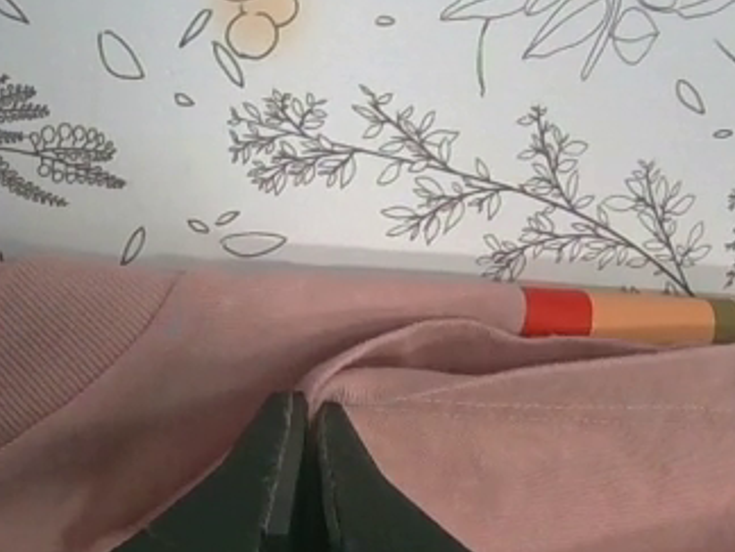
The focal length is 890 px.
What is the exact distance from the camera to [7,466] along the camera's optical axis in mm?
146

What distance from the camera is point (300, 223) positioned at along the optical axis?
159 millimetres

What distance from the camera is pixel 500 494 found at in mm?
185

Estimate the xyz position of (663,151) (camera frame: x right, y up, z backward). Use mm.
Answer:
(57, 24, -175)

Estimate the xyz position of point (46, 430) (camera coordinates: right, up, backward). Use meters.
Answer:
(-0.054, -0.026, -0.145)

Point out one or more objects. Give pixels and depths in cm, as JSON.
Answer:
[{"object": "narrow striped label", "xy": [724, 319], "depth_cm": 18.7}]

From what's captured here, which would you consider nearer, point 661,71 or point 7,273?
point 7,273

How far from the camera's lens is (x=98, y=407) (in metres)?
0.147

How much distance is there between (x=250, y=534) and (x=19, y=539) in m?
0.088

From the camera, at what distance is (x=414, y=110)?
15.8 cm

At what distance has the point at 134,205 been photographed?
15.0cm

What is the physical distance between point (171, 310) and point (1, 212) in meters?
0.032

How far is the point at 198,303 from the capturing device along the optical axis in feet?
0.488

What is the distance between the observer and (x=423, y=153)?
0.161 m

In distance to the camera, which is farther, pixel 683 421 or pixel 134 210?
pixel 683 421

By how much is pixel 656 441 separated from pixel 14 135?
0.460 feet

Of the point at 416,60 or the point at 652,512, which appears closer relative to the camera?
the point at 416,60
